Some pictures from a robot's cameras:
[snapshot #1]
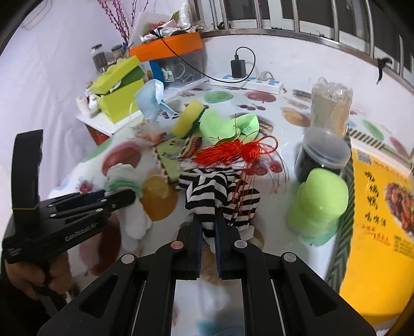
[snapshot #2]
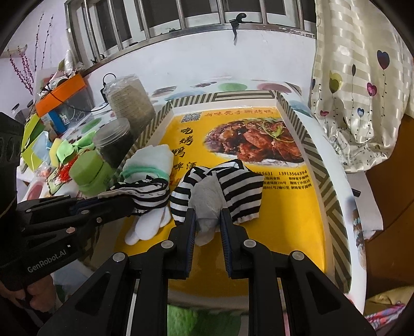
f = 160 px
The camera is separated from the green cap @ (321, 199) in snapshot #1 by 107mm.
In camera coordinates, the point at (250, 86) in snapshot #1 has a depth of 442mm.
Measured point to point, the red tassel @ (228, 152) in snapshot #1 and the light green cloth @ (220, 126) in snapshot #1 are 42mm apart.
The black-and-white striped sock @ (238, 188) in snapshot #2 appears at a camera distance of 135mm.
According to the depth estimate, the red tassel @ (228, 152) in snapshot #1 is 197mm from the camera.
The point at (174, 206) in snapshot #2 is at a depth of 140mm.
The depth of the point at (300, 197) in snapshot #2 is 141mm.
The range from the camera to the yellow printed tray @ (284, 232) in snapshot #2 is 122mm.
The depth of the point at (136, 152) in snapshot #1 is 283mm.
